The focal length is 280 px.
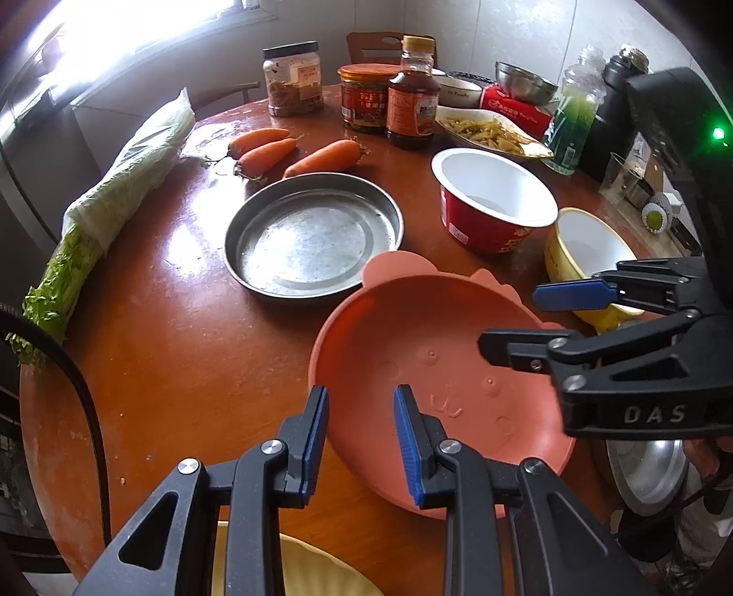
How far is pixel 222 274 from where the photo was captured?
0.671 ft

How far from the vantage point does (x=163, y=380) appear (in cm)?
16.0

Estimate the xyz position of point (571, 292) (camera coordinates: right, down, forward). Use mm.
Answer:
(124, -17, 133)

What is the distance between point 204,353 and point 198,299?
4.8 centimetres

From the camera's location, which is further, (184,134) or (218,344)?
(184,134)

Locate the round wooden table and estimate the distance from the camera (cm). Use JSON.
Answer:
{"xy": [174, 348], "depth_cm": 17.2}

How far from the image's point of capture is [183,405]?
0.501 ft

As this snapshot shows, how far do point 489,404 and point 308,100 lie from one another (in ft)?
1.656

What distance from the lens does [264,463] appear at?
7.0cm

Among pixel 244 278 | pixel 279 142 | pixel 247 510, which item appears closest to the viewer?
pixel 247 510

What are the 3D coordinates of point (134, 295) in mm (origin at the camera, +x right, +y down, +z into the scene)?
(-210, -23, 195)

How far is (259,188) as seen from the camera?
0.263m

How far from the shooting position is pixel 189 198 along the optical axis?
26.3 centimetres

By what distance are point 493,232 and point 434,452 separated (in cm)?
17.1

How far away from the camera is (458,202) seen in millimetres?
185

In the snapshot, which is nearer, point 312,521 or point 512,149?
point 312,521

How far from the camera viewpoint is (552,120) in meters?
0.271

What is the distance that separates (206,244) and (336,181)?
5.21 inches

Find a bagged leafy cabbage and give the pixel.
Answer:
(115, 201)
